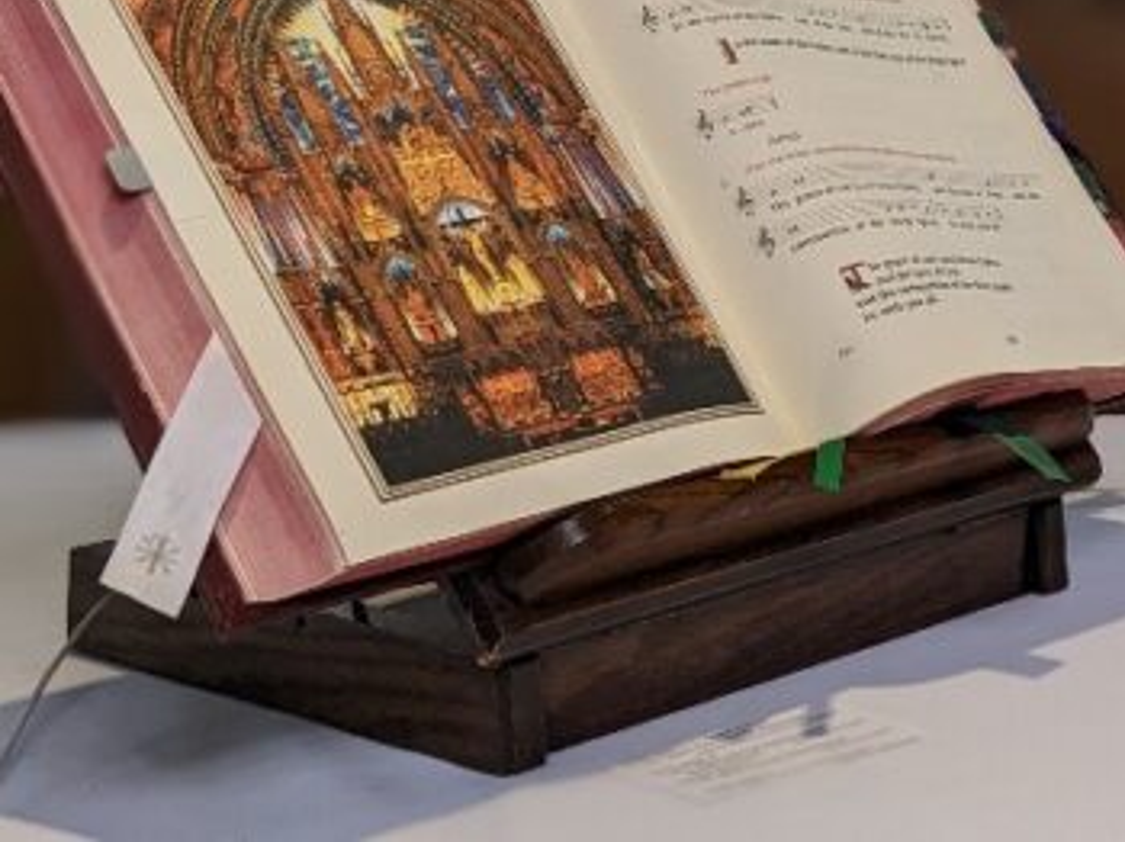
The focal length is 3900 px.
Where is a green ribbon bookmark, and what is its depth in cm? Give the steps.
Pixel: (1020, 445)
Endpoints: (965, 416), (1068, 480)
Size in the image = sqrt((1068 - 965)^2 + (480 - 416)^2) = 121 px
True size: about 4.7 cm
Distance from the camera = focal length * true size / size in the image = 3900 * 4.7 / 121 = 151.5 cm
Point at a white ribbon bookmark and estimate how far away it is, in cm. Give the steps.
Pixel: (184, 486)
Endpoints: (139, 602), (229, 358)
Size in the image = sqrt((229 - 139)^2 + (602 - 358)^2) = 260 px
True size: about 8.5 cm
Distance from the camera = focal length * true size / size in the image = 3900 * 8.5 / 260 = 127.5 cm
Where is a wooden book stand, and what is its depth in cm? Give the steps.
Pixel: (647, 599)
Endpoints: (98, 657), (1091, 474)
Size in the image = sqrt((1091 - 98)^2 + (657 - 474)^2) = 1010 px
True size: about 36.0 cm
Distance from the camera = focal length * true size / size in the image = 3900 * 36.0 / 1010 = 139.0 cm
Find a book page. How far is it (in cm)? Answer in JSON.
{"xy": [824, 120], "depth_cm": 150.4}
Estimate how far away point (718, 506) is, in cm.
138.1
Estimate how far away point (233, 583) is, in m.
1.267
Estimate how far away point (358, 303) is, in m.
1.339
